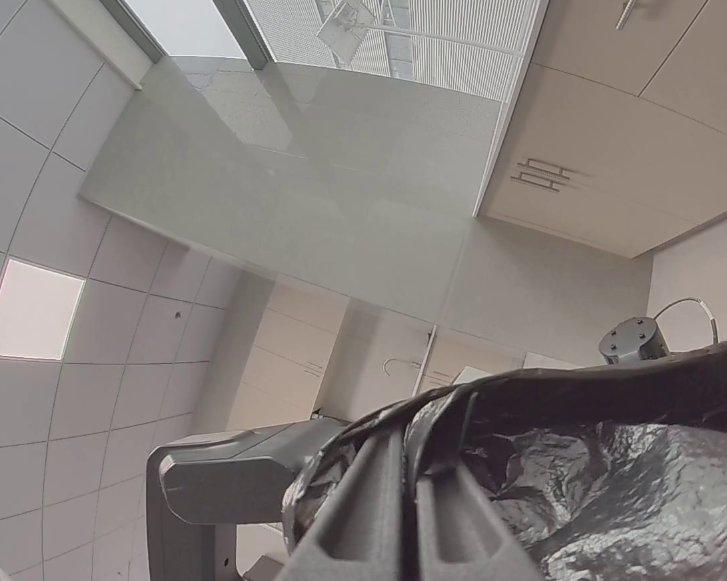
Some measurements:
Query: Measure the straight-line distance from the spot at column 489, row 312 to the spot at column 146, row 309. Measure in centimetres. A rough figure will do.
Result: 231 cm or so.
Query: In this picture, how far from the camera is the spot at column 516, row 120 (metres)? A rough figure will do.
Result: About 0.67 m.
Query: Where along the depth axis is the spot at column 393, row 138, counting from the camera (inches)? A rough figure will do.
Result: It's 52 in away.
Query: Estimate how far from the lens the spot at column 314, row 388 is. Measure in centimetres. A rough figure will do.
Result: 281 cm.
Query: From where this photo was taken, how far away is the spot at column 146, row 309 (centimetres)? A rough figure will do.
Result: Roughly 231 cm from the viewpoint.
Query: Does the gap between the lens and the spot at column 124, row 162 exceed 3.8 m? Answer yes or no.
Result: No.
